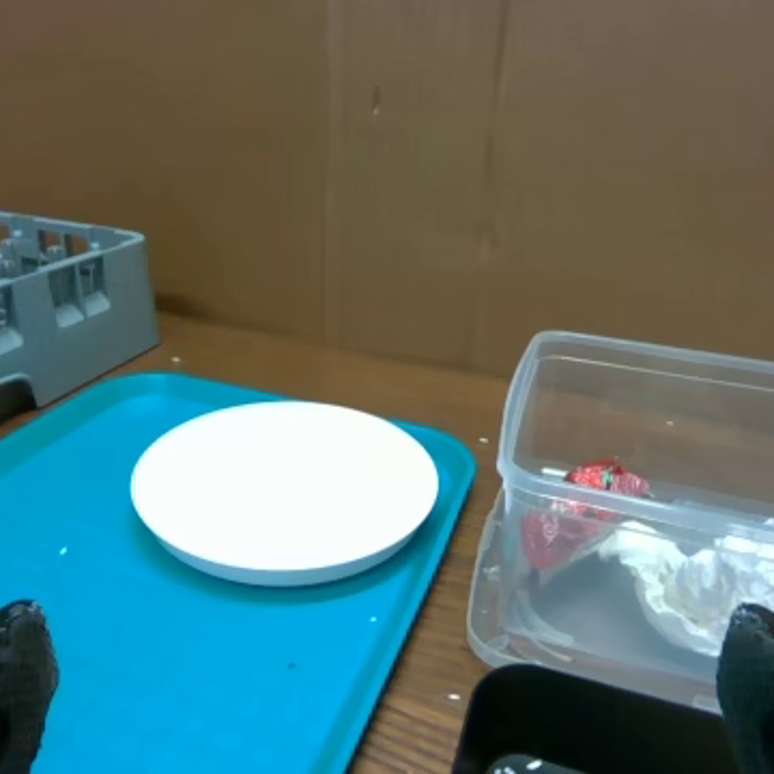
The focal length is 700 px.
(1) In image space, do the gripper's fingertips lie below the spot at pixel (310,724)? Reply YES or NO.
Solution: NO
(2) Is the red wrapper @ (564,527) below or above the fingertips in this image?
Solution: above
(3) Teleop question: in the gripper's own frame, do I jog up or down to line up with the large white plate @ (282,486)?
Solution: down
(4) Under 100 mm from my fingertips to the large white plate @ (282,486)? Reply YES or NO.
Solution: NO
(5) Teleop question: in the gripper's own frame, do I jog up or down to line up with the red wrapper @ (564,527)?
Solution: down
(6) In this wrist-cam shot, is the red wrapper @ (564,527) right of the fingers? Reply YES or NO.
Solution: YES
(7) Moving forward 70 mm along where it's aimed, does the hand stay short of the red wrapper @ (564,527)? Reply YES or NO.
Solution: YES
